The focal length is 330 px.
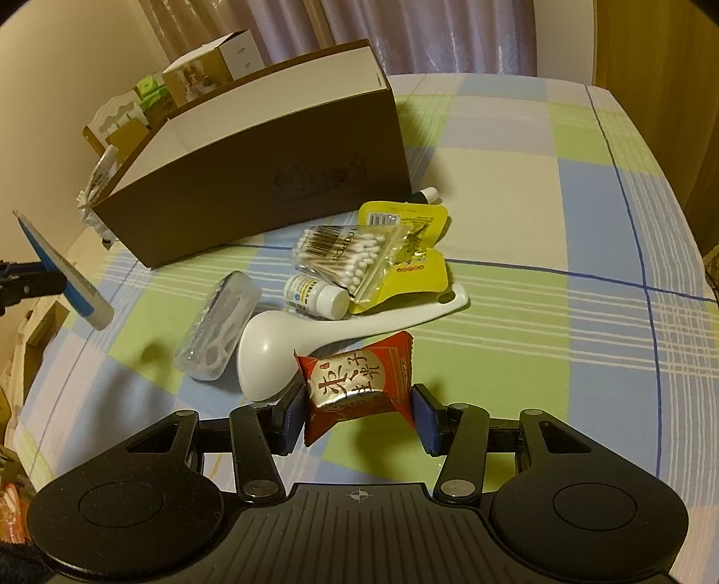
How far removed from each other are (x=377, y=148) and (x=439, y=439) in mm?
248

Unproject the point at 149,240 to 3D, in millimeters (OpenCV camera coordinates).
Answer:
(-244, -82, 333)

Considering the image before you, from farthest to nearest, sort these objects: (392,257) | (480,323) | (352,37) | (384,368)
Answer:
(352,37)
(392,257)
(480,323)
(384,368)

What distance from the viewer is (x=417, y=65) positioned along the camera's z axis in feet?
3.889

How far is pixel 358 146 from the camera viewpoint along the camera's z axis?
26.5 centimetres

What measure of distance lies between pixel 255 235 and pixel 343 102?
178 millimetres

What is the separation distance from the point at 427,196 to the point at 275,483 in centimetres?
28.5

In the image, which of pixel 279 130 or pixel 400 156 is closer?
pixel 279 130

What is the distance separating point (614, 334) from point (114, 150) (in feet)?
4.547

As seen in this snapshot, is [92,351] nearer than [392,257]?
No

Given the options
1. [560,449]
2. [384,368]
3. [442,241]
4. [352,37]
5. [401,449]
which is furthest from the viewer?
[352,37]

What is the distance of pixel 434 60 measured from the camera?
44.50 inches

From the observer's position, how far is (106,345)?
0.320m

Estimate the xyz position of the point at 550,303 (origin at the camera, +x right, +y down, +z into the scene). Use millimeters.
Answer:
(143, -5, 222)

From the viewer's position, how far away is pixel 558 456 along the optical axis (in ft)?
0.202

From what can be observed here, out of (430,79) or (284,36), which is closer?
(430,79)

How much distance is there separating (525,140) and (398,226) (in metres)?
0.228

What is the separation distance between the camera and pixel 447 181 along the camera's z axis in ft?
1.050

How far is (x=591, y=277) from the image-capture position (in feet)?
0.729

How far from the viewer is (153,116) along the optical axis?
2.954 feet

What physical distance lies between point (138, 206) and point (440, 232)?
307 mm

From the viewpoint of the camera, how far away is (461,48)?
1026 millimetres

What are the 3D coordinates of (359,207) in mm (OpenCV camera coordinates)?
(2, -102, 324)
